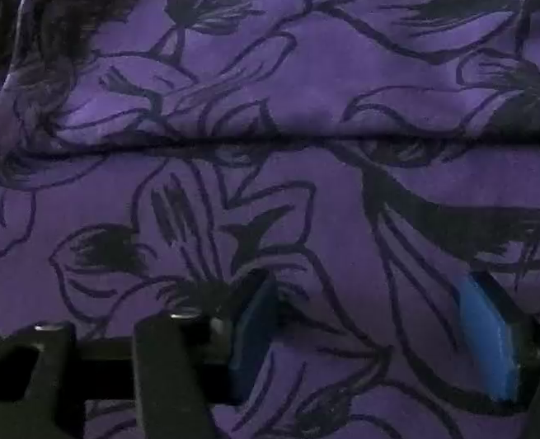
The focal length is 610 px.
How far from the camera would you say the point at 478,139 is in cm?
17.2

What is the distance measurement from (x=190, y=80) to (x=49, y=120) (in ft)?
0.178

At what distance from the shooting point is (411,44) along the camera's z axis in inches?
7.48

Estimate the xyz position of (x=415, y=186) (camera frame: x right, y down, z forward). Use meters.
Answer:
(0.041, -0.009, 0.171)

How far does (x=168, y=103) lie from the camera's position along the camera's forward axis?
0.199m

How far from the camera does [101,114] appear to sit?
205 millimetres

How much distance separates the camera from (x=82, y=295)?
17.8cm

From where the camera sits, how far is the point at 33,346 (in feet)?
0.280

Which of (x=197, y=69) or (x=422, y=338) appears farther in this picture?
(x=197, y=69)

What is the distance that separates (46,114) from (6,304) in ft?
0.230

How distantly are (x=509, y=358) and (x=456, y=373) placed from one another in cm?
6.2

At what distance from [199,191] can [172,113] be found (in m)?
0.029

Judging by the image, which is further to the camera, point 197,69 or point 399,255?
point 197,69

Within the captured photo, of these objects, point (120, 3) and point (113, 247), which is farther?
point (120, 3)

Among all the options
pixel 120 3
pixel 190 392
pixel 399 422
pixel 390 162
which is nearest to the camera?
pixel 190 392

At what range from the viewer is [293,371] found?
0.509 feet

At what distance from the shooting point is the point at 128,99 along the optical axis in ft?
0.669

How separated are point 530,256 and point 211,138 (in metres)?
0.102

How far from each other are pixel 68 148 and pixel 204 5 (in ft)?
0.240

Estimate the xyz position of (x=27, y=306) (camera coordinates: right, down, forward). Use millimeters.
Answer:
(-76, 28, 180)

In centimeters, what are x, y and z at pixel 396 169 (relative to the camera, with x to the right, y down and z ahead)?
(3.6, -1.4, 17.4)

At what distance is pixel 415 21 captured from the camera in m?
0.193

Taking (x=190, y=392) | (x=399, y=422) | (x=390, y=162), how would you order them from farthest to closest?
1. (x=390, y=162)
2. (x=399, y=422)
3. (x=190, y=392)
